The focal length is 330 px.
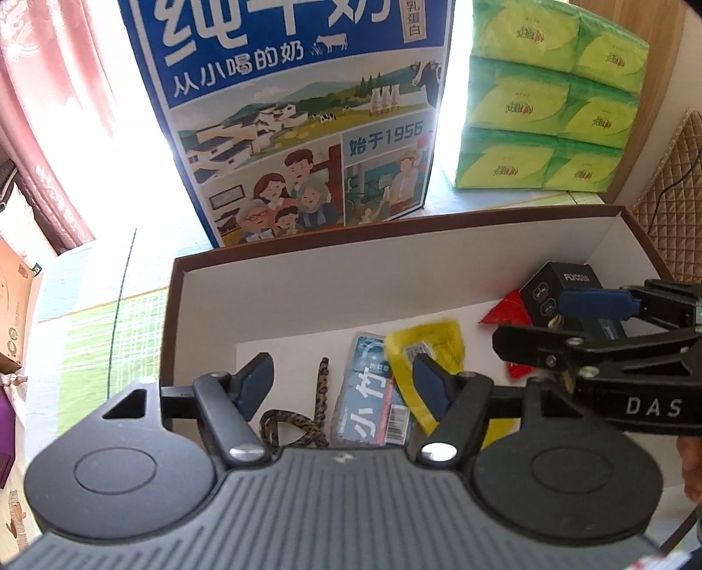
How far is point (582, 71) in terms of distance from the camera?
0.769 ft

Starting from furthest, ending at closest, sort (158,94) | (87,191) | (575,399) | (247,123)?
(87,191), (247,123), (158,94), (575,399)

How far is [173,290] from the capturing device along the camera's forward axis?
0.168m

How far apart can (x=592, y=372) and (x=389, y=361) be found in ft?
0.484

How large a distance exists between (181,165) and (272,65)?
0.276ft

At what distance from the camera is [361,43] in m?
0.175

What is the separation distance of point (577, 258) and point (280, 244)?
25.5 centimetres

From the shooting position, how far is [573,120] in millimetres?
285

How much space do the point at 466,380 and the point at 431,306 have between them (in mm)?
169

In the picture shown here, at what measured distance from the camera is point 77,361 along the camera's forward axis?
10.06 inches

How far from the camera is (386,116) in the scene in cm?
23.4

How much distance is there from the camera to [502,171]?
34.9 cm

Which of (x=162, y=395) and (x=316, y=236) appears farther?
(x=316, y=236)

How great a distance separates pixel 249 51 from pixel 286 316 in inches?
7.17

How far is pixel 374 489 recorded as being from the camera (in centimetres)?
5.0

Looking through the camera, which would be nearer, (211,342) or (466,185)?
(211,342)

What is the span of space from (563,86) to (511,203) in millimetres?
164

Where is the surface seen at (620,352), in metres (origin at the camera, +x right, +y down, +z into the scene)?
(0.091, 0.024, 0.077)

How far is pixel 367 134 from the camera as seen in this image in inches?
9.44

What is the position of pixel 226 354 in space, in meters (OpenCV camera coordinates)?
(-0.090, 0.057, 0.234)

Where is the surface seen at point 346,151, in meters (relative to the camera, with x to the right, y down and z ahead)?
(0.002, -0.101, 0.243)

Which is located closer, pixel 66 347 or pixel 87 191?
pixel 66 347

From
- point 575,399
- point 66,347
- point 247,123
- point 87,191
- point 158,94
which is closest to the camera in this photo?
point 575,399
